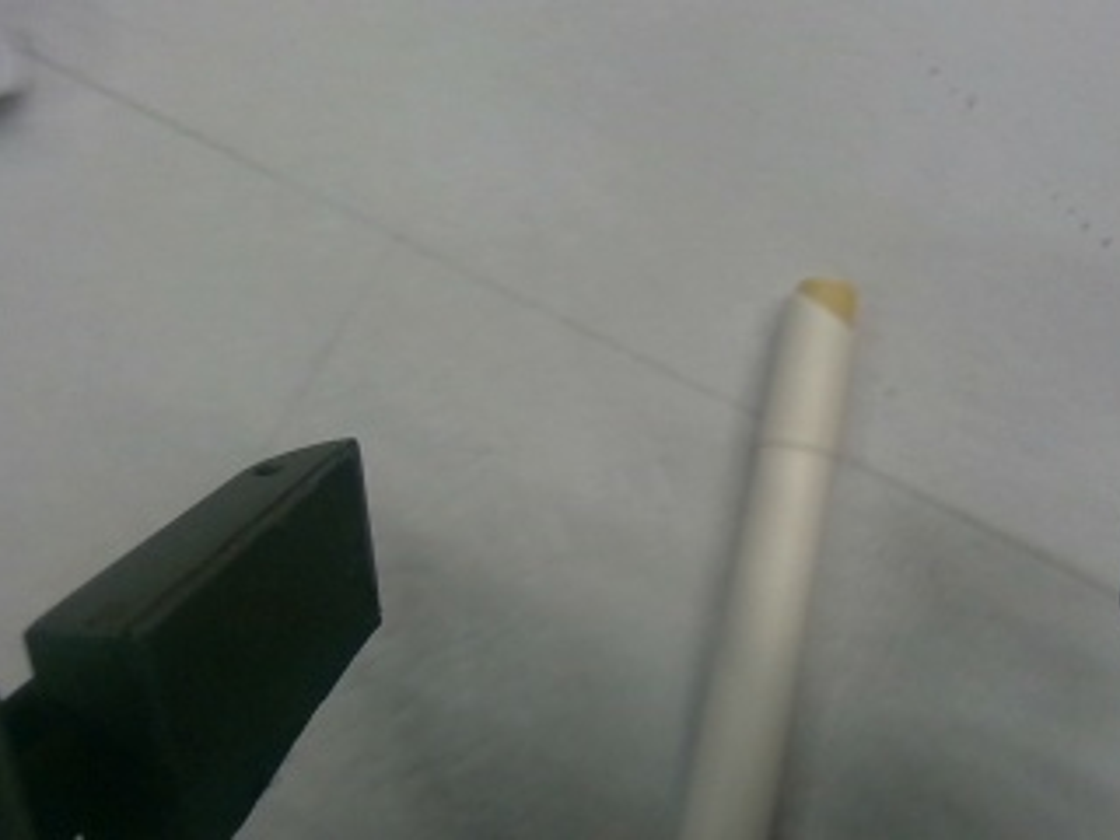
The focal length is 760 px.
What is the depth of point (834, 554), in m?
0.13
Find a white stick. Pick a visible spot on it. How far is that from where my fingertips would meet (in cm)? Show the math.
Where the fingertips would meet: pixel (737, 477), depth: about 11.2 cm
White stick: pixel (754, 684), depth: about 12.2 cm
Forward = object depth - fingertip depth = 12.2 - 11.2 = 1.0 cm
Right of the fingertips: about 0.4 cm
Down from the fingertips: about 3.4 cm
Distance = sqrt(forward^2 + right^2 + down^2) = sqrt(1.0^2 + 0.4^2 + 3.4^2) = 3.6 cm
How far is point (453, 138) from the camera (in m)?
0.14
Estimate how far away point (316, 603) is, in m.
0.08
